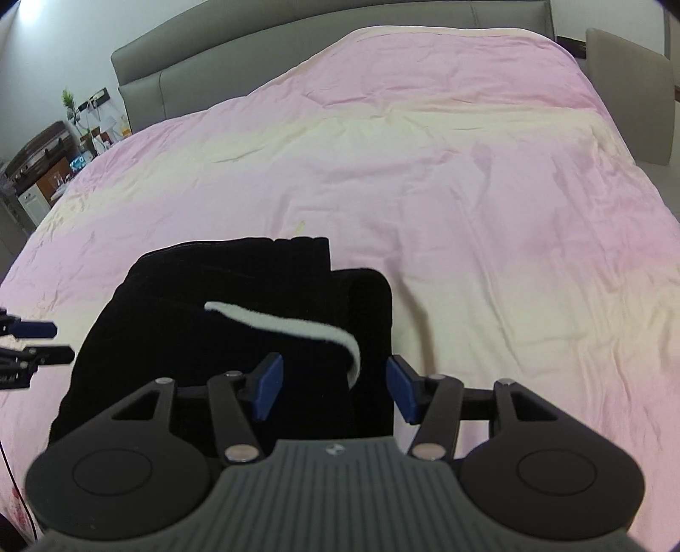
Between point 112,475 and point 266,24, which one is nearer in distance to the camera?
point 112,475

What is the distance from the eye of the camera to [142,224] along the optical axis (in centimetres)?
50.5

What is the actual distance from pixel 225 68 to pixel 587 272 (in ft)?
4.170

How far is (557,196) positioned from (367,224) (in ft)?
0.828

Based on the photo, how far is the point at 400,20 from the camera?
2.511 feet

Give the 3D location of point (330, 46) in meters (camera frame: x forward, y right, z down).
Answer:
(0.809, -0.022, -0.768)

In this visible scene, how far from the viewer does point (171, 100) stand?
1.039 metres

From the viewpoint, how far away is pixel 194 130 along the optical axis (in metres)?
0.752

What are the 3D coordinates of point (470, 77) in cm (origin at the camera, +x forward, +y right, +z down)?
(56.9, 30.5, -47.9)

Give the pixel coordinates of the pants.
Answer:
(213,319)

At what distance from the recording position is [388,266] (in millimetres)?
314

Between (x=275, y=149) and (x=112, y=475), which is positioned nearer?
(x=112, y=475)

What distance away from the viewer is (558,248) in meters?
0.277

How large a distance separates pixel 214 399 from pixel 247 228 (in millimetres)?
357

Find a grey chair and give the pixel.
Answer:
(629, 94)

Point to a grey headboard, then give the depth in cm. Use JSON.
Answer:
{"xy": [255, 47], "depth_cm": 89.2}

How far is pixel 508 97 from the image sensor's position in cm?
52.1

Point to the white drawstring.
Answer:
[289, 325]

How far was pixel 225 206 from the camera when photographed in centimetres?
46.0

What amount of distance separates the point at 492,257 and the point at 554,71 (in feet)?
2.189

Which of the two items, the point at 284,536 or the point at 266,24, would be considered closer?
the point at 284,536
